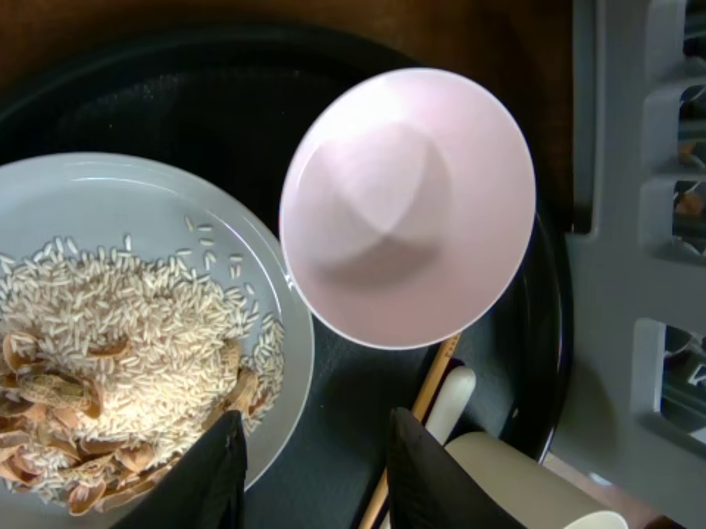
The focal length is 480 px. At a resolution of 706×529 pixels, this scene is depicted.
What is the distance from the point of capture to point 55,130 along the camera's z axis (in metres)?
0.19

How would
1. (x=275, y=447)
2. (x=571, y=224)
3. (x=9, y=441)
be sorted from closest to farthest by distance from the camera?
(x=9, y=441) → (x=275, y=447) → (x=571, y=224)

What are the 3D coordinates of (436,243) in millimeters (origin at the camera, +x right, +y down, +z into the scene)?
(43, -11, 257)

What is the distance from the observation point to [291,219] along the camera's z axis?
191 millimetres

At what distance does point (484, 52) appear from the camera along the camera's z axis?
0.26m

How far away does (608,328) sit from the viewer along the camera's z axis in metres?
0.27

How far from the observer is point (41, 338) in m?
0.19

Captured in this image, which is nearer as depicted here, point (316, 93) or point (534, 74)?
point (316, 93)

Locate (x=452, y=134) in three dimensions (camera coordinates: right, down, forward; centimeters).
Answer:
(4.7, -6.2, 23.1)

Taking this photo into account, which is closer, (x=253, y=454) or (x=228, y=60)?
(x=228, y=60)

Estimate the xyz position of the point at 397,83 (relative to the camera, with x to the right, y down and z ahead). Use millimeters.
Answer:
(17, -72, 191)

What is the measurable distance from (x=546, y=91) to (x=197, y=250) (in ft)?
0.69

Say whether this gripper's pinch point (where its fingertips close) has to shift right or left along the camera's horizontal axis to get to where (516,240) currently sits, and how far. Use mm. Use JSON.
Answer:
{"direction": "right", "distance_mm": 84}

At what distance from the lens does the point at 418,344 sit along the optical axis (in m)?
0.22

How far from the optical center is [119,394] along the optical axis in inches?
7.85

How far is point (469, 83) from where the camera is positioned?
0.650 ft

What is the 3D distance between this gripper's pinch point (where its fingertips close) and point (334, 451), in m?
0.20

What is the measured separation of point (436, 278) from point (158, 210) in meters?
0.14

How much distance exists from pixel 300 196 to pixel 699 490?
0.788 ft

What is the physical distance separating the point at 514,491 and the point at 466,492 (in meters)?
0.21

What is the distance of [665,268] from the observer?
0.765 feet

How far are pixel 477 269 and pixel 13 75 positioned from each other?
22.1cm

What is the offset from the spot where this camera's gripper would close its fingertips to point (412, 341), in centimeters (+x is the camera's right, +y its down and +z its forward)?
(3.4, 0.1, 12.5)

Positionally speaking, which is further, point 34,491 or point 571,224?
point 571,224

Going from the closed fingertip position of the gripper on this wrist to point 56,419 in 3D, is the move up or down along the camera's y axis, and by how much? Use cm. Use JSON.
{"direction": "down", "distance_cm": 3.2}

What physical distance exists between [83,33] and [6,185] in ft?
0.23

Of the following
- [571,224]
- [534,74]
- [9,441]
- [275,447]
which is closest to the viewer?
[9,441]
